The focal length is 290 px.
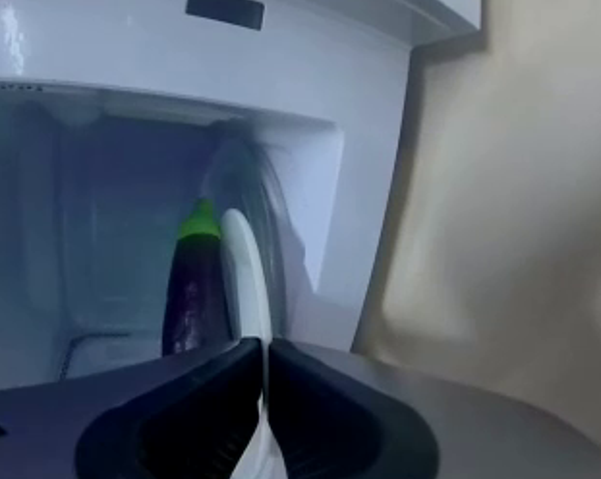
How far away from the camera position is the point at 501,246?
0.108 m

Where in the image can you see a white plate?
(244,263)

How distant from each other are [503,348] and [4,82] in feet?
0.665

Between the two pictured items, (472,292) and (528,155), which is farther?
(472,292)

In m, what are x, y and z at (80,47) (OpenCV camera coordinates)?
(-0.064, -0.055, 0.060)

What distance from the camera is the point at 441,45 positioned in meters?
0.118

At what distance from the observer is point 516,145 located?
98 mm

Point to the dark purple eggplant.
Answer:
(190,279)

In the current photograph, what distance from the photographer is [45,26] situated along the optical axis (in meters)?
0.052

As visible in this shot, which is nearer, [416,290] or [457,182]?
[457,182]

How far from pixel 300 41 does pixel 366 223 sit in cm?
8.3

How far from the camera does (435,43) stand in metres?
0.120

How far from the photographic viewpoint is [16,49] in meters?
0.050

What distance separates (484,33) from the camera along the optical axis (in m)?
0.099

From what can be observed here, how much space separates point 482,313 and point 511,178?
5.7 cm

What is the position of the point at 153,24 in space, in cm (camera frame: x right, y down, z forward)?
(-4.3, -6.4, 6.7)

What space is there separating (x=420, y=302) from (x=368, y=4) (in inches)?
5.30

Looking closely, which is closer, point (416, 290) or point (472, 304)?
point (472, 304)

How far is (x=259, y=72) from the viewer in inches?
3.48
